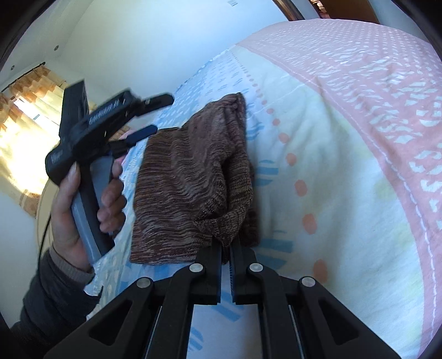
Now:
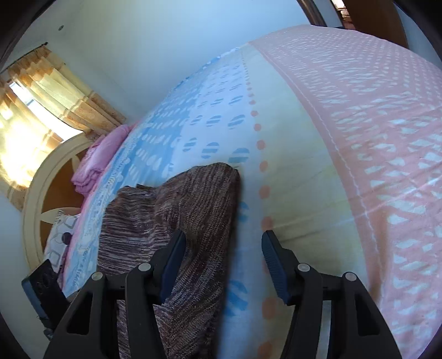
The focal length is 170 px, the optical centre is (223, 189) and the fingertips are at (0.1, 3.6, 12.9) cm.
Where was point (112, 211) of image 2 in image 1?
[151, 148]
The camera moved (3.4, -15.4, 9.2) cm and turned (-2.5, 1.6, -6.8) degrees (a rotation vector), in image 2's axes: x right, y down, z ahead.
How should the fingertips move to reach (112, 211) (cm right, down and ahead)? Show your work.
Same point in image 1: (151, 148)
Lens distortion: too large to triangulate
Depth ≈ 20.1 cm
Right of the camera ≈ -15.6 cm
Down from the camera ≈ 3.0 cm
Offset = (right, down, depth) - fingertips = (-15.6, 3.0, 20.1) - (0.1, 3.6, 12.9) = (-15.7, -0.6, 7.2) cm
Is that point where the fingertips would close? no
